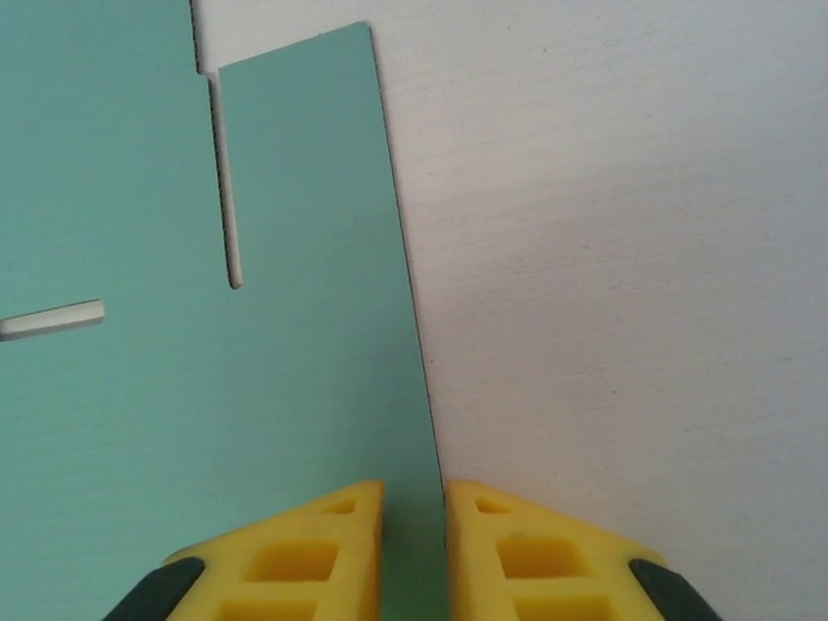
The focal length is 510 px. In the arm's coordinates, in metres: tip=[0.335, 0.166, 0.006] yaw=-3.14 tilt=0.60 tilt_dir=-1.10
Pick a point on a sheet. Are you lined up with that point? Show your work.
Sheet: pixel (330, 233)
Spot straight below the gripper: (421, 502)
Error right in the image ≈ -0.015 m
Error up in the image ≈ 0.051 m
Image right, in the arm's axes = (cos(yaw), sin(yaw)) = (cos(-3.14), sin(-3.14)) = (-1.000, -0.002)
Image up, in the arm's axes = (-sin(yaw), cos(yaw)) = (0.002, -1.000)
Move = error right × image right + error up × image up = -0.015 × (-1.000, -0.002) + 0.051 × (0.002, -1.000) = (0.015, -0.051) m
Goal = tip + move = (0.335, 0.166) + (0.015, -0.051) = (0.350, 0.115) m
Length of the move = √(0.015² + (-0.051)²) = 0.053 m
Lined up (within 0.02 m)? 0.053 ≥ 0.02, so no
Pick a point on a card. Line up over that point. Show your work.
Card: pixel (194, 388)
Spot straight below the gripper: (421, 502)
Error right in the image ≈ -0.044 m
Error up in the image ≈ 0.021 m
Image right, in the arm's axes = (cos(yaw), sin(yaw)) = (cos(-3.14), sin(-3.14)) = (-1.000, -0.002)
Image up, in the arm's axes = (-sin(yaw), cos(yaw)) = (0.002, -1.000)
Move = error right × image right + error up × image up = -0.044 × (-1.000, -0.002) + 0.021 × (0.002, -1.000) = (0.044, -0.021) m
Goal = tip + move = (0.335, 0.166) + (0.044, -0.021) = (0.379, 0.145) m
Length of the move = √(0.044² + (-0.021)²) = 0.049 m
Lined up already (within 0.02 m)? 0.049 ≥ 0.02, so no
